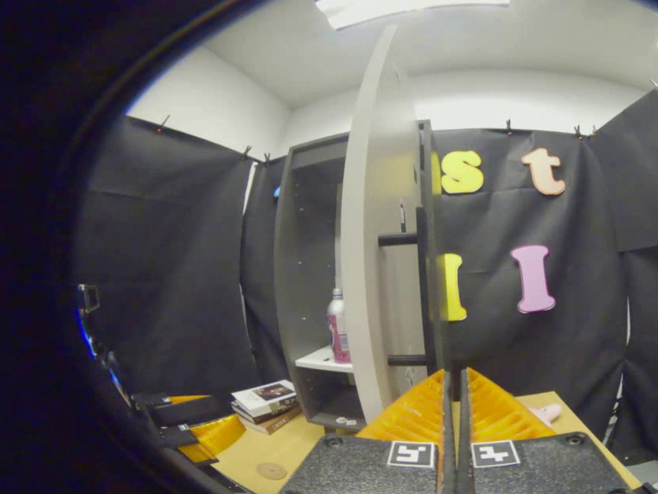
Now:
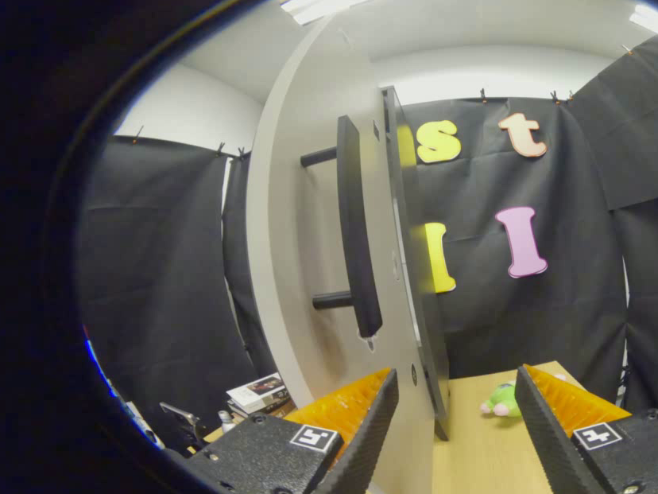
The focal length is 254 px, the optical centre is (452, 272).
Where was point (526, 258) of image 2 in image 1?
[536, 295]
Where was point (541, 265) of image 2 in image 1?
[549, 302]
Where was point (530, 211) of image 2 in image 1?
[544, 250]
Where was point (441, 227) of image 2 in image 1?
[458, 258]
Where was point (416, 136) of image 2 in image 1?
[442, 165]
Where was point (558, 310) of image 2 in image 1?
[560, 344]
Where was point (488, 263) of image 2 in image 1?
[499, 297]
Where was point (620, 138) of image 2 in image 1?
[637, 181]
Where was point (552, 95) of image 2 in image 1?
[576, 129]
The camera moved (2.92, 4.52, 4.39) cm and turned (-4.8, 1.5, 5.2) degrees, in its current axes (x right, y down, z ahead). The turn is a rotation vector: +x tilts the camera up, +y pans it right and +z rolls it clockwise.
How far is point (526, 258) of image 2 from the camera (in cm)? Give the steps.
Match in image 1: (536, 295)
Lens distortion: small
Corrected for the turn = (536, 295) rotated by (4.8, -1.5, -5.2) degrees = (529, 266)
Parallax in y = 266 - 258 = 8 px, too small to triangulate
Depth by eye ≈ 91.0 cm
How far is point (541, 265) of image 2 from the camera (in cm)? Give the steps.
Match in image 1: (549, 302)
Lens distortion: small
Corrected for the turn = (549, 302) rotated by (4.8, -1.5, -5.2) degrees = (542, 272)
Parallax in y = 272 - 265 = 7 px, too small to triangulate
Depth by eye ≈ 90.6 cm
